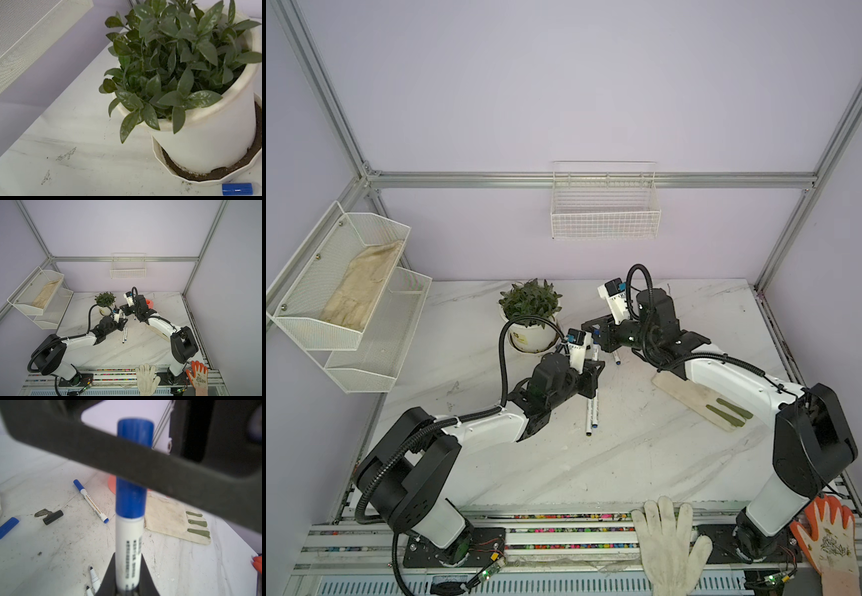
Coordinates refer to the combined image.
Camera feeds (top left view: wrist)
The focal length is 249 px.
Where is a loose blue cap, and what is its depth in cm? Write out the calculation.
Location: (238, 189)
Opposite edges: (222, 189), (252, 189)
Size in pixels = 252 − 222 = 30 px
True size ≈ 3.4 cm
Depth = focal length × true size ÷ size in pixels = 249 × 3.4 ÷ 30 = 28.2 cm
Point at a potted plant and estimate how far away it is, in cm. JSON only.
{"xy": [181, 63], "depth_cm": 22.4}
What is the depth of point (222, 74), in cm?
21.7
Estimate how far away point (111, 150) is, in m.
0.439
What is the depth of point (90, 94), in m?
0.562
